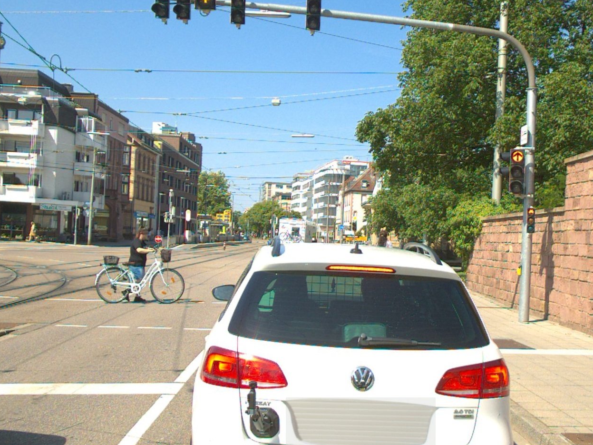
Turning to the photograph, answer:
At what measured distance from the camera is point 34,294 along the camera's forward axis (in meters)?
18.3

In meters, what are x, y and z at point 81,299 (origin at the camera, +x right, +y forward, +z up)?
(-4.73, 17.13, -1.61)

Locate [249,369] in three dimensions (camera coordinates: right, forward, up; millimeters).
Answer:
(-230, 3813, -695)

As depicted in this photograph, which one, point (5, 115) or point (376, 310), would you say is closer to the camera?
point (376, 310)

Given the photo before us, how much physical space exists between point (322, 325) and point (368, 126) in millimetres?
24786

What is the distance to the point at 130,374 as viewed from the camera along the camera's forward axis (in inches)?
319

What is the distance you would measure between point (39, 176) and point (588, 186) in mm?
63213

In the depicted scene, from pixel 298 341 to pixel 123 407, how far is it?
346 cm

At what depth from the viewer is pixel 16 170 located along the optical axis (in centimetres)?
7105

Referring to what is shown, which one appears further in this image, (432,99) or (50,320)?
(432,99)

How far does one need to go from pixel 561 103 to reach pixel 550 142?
1.94m

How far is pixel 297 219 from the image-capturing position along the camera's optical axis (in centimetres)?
6382

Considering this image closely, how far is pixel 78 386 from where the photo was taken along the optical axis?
7425 mm

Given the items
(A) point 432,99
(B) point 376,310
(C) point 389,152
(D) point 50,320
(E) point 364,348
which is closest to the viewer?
(E) point 364,348

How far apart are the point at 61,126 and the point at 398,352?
72.2 metres

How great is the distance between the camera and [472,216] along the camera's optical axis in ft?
70.2

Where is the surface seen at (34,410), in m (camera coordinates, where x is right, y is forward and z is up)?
(-2.19, 6.51, -1.50)

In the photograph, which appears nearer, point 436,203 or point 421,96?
point 421,96

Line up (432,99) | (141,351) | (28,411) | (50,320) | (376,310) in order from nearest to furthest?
1. (376,310)
2. (28,411)
3. (141,351)
4. (50,320)
5. (432,99)

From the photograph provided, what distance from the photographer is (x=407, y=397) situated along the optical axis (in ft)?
11.7

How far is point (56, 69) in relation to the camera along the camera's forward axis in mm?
20353

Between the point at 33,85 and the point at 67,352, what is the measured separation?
228 ft

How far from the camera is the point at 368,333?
3615mm
